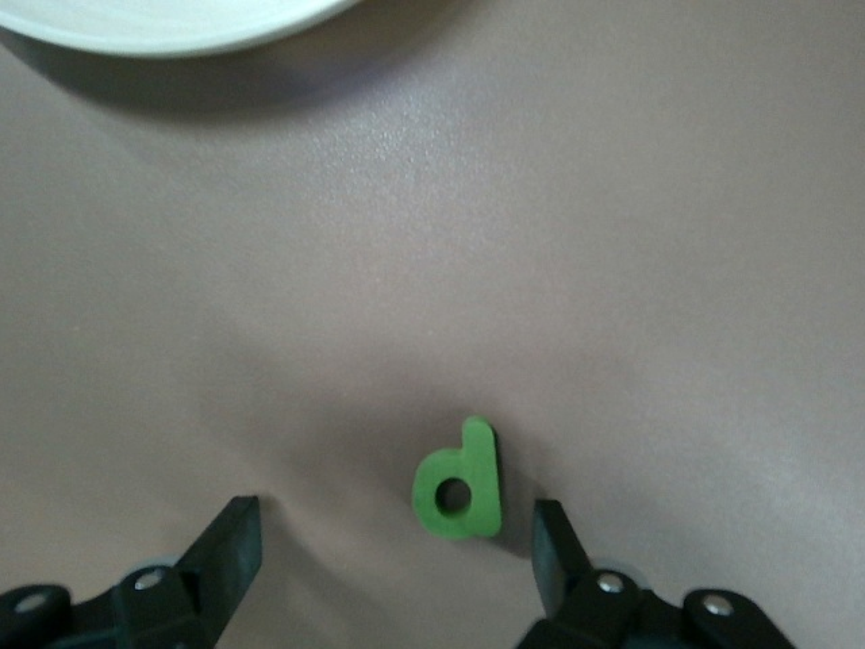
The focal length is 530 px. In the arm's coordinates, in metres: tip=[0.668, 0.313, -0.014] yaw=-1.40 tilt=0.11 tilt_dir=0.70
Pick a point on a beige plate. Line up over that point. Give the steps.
Beige plate: at (162, 27)
Where the gripper would land: (401, 517)
Offset right in the image ≈ -0.057 m
Offset up in the image ≈ 0.139 m
Image right, in the arm's axes = (cos(yaw), sin(yaw)) = (cos(-1.40), sin(-1.40)) = (0.170, -0.985)
Image up, in the arm's axes = (-sin(yaw), cos(yaw)) = (0.985, 0.170)
Move = offset right × image right + offset up × image up = -0.057 × (0.170, -0.985) + 0.139 × (0.985, 0.170) = (0.127, 0.080) m
Target = tip + move = (0.668, 0.313) + (0.127, 0.080) = (0.795, 0.393) m
Length of the move = √(0.127² + 0.080²) = 0.150 m
Lined up before moving (within 0.02 m)? 0.150 ≥ 0.02, so no
